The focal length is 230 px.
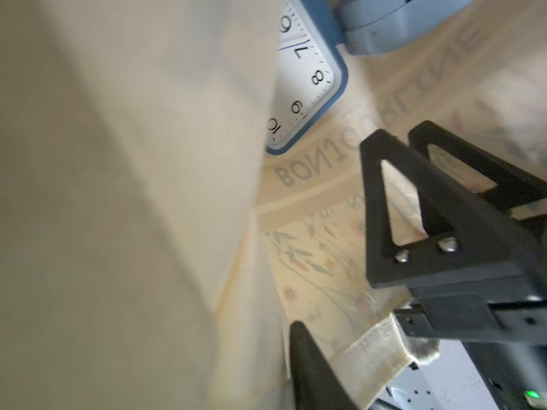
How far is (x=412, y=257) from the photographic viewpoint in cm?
11.3

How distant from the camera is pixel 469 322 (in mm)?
105

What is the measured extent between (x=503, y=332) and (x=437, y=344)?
1.20 inches

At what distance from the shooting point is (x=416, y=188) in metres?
0.120

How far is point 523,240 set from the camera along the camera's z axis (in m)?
0.092

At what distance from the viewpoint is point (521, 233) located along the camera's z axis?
0.310 ft

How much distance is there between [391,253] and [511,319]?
1.79 inches

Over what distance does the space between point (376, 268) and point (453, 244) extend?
3.3cm

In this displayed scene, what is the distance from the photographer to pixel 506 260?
91 mm

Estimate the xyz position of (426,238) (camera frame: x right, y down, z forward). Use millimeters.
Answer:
(72, 15, 114)

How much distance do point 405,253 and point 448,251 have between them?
1.6 cm

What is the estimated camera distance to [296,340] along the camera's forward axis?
77 millimetres

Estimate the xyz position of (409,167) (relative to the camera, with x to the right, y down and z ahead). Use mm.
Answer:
(69, -18, 123)

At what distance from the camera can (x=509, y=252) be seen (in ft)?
0.298
